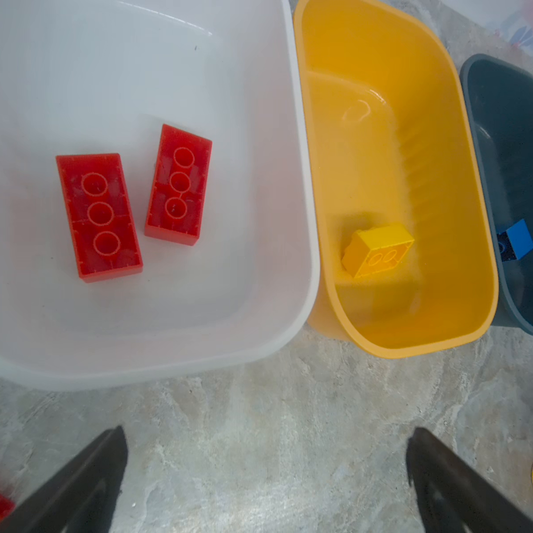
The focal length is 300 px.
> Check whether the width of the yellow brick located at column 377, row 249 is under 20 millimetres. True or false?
False
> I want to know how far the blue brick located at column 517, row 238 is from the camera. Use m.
0.31 metres
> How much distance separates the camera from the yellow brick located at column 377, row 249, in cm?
23 centimetres
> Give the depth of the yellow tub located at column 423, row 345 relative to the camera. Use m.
0.19 metres
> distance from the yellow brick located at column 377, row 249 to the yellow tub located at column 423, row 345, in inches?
3 inches
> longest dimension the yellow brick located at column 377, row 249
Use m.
0.06 metres
